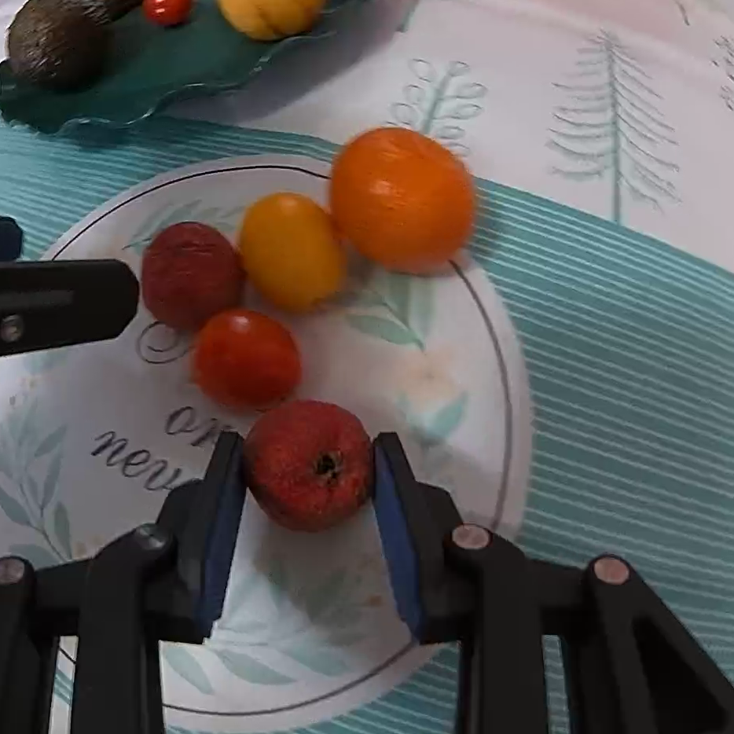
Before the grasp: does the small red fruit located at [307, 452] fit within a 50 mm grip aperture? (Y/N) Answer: Y
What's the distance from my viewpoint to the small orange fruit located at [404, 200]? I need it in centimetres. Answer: 12.2 cm
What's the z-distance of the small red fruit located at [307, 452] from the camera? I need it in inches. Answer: 4.1 in
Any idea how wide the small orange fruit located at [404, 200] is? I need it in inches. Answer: 1.7 in
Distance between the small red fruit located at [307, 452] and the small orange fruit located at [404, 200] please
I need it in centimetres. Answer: 6.8 cm
